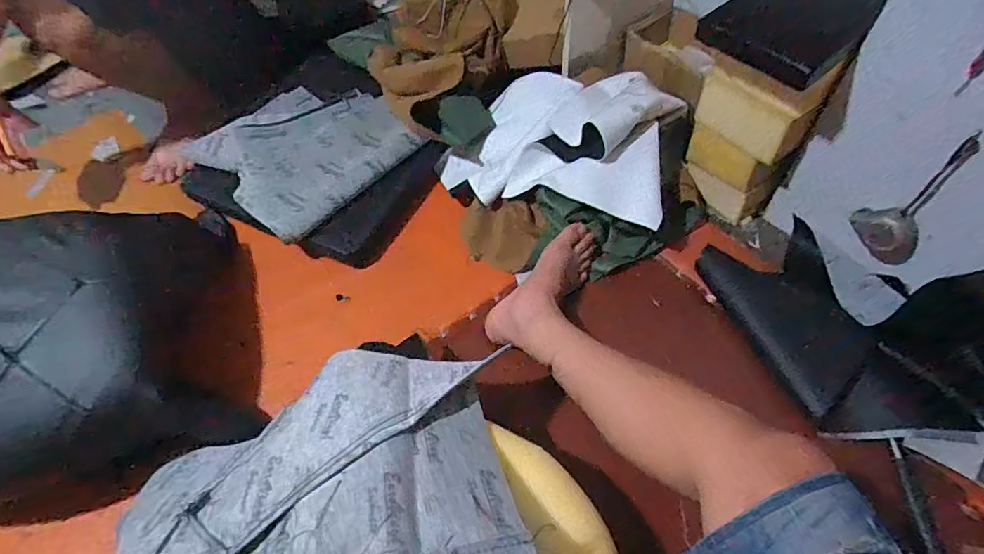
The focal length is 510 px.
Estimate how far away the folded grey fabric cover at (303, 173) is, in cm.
100.8
